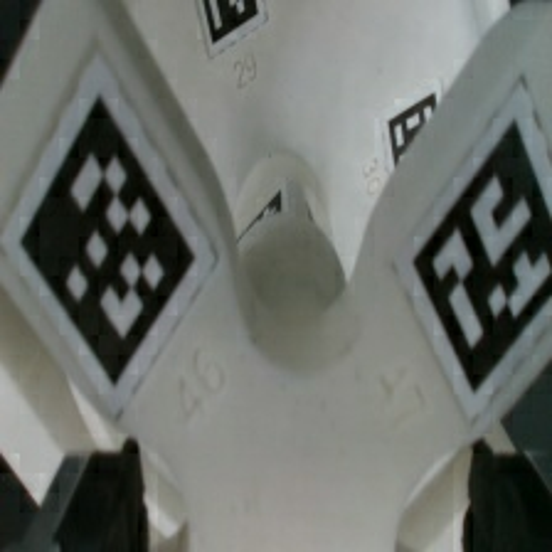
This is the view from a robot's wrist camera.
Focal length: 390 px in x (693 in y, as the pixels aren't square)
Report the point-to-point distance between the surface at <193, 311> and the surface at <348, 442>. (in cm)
3.1 centimeters
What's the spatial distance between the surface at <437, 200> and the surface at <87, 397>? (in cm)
6.2 centimeters
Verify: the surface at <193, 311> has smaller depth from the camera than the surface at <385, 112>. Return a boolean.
true
